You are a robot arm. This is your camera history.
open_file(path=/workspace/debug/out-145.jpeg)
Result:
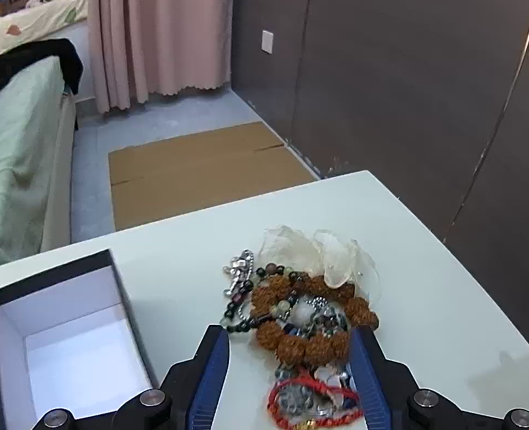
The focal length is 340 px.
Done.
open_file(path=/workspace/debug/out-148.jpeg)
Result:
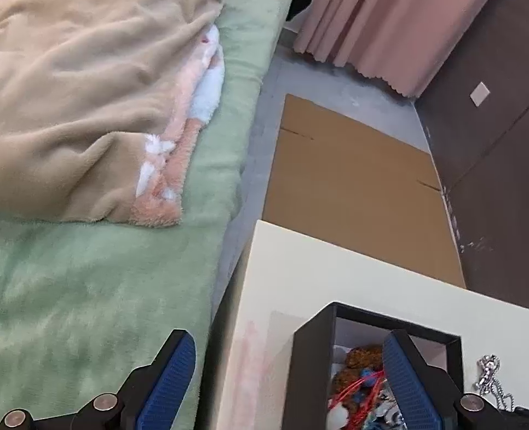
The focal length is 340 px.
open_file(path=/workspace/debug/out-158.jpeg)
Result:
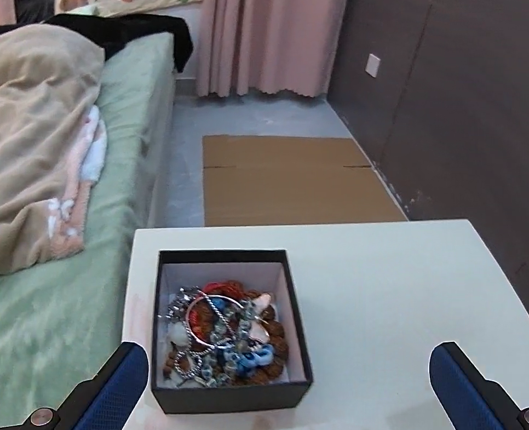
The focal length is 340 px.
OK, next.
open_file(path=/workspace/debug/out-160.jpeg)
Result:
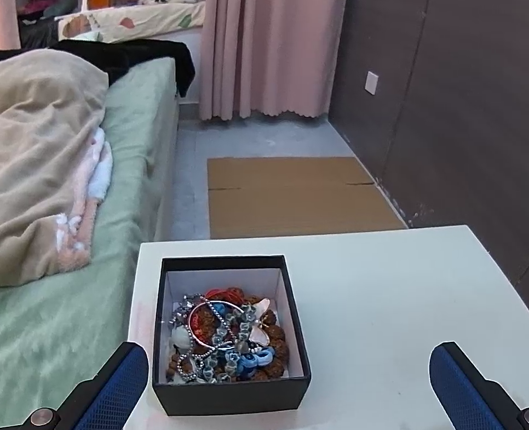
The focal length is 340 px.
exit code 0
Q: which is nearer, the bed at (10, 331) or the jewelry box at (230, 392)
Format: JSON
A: {"answer": "jewelry box"}
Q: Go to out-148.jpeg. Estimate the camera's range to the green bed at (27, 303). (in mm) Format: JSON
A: {"answer_mm": 176}
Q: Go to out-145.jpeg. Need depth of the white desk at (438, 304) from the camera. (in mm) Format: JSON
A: {"answer_mm": 252}
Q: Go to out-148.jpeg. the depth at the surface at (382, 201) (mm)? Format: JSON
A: {"answer_mm": 1045}
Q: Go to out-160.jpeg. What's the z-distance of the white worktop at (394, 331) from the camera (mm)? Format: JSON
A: {"answer_mm": 293}
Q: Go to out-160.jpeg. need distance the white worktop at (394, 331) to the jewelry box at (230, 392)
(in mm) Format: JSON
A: {"answer_mm": 177}
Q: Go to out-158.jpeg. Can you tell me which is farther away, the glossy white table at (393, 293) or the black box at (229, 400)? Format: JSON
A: {"answer": "glossy white table"}
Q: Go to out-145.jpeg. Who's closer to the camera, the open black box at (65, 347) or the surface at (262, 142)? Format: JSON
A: {"answer": "open black box at (65, 347)"}
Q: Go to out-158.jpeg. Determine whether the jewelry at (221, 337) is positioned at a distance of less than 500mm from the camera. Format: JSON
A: {"answer": true}
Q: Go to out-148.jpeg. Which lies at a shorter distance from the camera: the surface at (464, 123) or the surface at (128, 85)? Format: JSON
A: {"answer": "surface at (128, 85)"}
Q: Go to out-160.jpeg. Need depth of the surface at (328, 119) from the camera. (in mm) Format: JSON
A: {"answer_mm": 1846}
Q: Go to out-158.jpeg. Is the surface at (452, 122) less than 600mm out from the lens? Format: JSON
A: {"answer": false}
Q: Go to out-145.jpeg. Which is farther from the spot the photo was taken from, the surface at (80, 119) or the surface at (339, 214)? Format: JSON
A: {"answer": "surface at (80, 119)"}
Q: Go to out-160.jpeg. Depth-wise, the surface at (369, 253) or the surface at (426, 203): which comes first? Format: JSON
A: {"answer": "surface at (369, 253)"}
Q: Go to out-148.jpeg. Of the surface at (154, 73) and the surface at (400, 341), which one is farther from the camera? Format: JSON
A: {"answer": "surface at (154, 73)"}
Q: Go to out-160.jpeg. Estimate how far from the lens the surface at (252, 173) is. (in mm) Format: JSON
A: {"answer_mm": 1354}
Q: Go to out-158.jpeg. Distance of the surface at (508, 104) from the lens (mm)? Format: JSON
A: {"answer_mm": 641}
